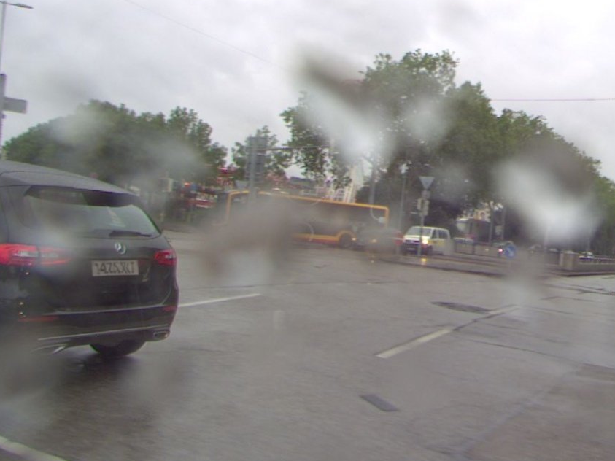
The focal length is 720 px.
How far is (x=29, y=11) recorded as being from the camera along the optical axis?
4021 centimetres

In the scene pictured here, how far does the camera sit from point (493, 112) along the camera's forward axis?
60823 millimetres

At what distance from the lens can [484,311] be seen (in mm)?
13570

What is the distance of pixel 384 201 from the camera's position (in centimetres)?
6253

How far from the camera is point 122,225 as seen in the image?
5706 mm

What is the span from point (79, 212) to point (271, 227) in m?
43.9

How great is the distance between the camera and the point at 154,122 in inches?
2434

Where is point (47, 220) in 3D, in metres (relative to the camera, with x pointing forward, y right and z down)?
(5.29, -1.68, -0.06)

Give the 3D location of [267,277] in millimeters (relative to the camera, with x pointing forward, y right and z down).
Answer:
(14748, -730, 901)

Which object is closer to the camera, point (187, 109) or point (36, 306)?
point (36, 306)

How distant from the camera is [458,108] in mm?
57758

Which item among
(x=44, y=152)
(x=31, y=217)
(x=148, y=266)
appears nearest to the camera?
(x=31, y=217)

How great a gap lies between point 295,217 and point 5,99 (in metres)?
19.1

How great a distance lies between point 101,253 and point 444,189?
65.8 m

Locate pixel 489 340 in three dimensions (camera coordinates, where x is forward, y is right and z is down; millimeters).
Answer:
(10078, 2616, 1528)

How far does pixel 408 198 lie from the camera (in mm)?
63725

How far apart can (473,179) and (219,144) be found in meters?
24.7

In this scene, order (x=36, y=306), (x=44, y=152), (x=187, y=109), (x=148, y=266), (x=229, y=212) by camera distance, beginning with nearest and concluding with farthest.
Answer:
(x=36, y=306)
(x=148, y=266)
(x=229, y=212)
(x=187, y=109)
(x=44, y=152)

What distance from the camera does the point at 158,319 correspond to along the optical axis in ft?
19.2

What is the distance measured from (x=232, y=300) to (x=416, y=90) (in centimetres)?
5362

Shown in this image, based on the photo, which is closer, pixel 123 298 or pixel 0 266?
pixel 0 266

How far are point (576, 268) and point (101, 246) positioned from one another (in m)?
39.7

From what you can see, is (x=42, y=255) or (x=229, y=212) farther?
(x=229, y=212)
